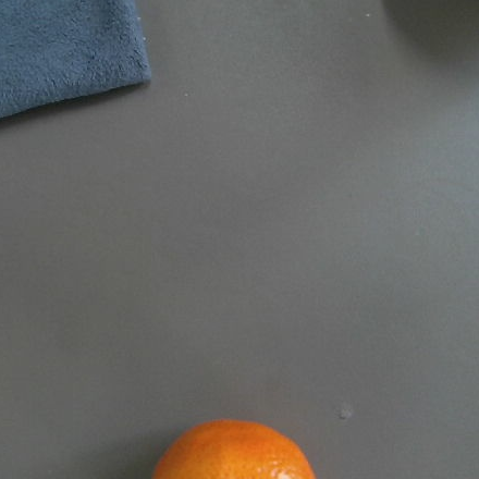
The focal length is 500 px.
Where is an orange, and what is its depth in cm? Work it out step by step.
Pixel: (225, 449)
Endpoints: (168, 449), (299, 449)
Apparent span = 299 - 168 = 131 px
True span ≈ 5.4 cm
Depth = focal length · true span / apparent span = 500 · 5.4 / 131 = 20.6 cm
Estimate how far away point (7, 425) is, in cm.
24.0
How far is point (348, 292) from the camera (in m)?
0.240
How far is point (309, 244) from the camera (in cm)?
24.5
